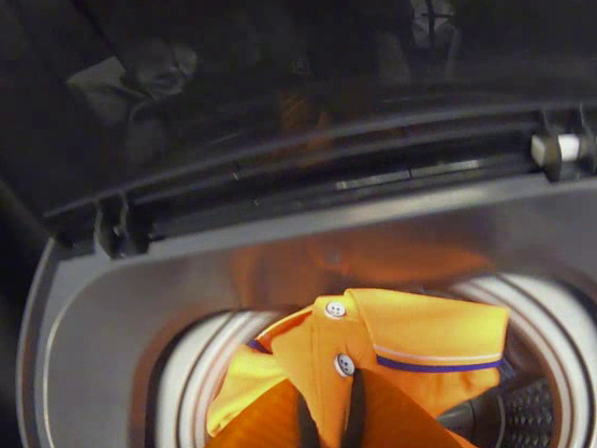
1. Tell me the distance between the camera and the point at column 367, row 400.
around 11.0 centimetres
2. How far away does the point at column 260, row 425 sit from the point where this was shot?
around 9.6 centimetres
3. Estimate the camera's range to the point at column 377, row 437.
around 8.6 centimetres
4. How far does the camera sit from the point at column 405, row 429?
around 8.9 centimetres
5. What's the camera's distance to the point at column 271, row 413?
around 10.4 centimetres
6. I want to know how far the point at column 373, row 394 is from the camera.
around 11.3 centimetres
7. Please report the distance between the lens and the point at column 378, row 396.
around 11.2 centimetres
